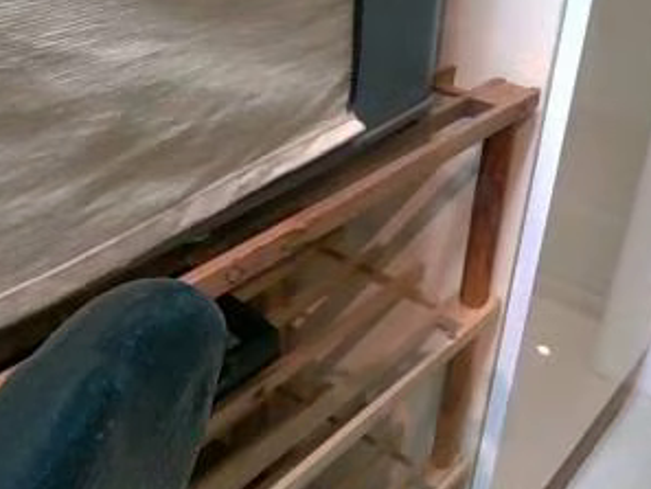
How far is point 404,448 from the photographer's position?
0.762m

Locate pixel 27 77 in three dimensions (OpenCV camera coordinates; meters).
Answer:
(-0.094, -0.053, 0.297)

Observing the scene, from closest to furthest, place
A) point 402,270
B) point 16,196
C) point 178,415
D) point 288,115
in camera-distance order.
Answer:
1. point 178,415
2. point 16,196
3. point 288,115
4. point 402,270

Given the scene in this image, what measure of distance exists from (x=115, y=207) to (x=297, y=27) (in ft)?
0.388

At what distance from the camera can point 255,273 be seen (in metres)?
0.421

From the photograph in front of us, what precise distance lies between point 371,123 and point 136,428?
0.411 m

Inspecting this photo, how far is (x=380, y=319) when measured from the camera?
0.704m

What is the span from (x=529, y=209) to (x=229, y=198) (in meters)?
0.328

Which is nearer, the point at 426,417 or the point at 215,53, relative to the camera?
the point at 215,53

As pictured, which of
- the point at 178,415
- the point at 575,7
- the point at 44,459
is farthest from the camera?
the point at 575,7

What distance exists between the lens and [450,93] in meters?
0.597

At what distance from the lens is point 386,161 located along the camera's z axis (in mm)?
513

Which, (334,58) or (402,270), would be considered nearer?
(334,58)

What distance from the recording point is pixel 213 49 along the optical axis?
0.361 m

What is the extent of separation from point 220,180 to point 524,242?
1.150ft

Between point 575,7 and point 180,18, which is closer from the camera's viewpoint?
point 180,18

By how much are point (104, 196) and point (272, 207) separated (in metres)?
0.112

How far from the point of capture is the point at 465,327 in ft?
2.268

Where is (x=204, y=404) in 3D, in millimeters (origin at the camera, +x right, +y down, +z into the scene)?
(-13, 18, 103)

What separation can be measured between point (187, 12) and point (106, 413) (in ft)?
0.950

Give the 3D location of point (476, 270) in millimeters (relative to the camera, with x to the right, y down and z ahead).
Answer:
(120, 21, 691)

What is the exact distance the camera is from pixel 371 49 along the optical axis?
0.457 metres

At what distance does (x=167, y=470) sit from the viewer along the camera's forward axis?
3.54 inches
